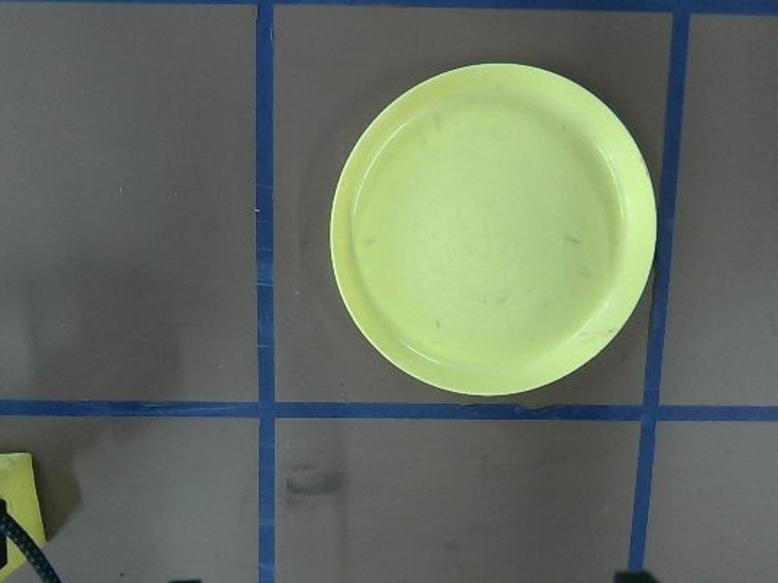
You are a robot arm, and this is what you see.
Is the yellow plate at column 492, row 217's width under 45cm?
yes
